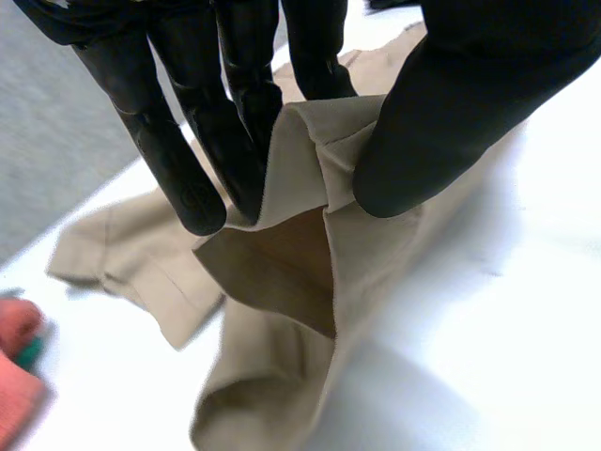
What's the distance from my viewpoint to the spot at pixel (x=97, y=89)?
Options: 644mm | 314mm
644mm
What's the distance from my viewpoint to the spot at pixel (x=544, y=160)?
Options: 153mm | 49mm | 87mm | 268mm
268mm
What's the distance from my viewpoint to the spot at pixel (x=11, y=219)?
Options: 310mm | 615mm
615mm
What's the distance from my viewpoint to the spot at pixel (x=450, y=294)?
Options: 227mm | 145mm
227mm
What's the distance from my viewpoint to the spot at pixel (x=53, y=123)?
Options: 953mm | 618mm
618mm
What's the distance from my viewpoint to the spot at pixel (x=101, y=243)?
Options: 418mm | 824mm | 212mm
418mm
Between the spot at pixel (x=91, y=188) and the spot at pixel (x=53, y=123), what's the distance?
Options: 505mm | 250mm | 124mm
124mm
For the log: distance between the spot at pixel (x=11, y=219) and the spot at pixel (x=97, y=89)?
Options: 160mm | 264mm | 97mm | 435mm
264mm
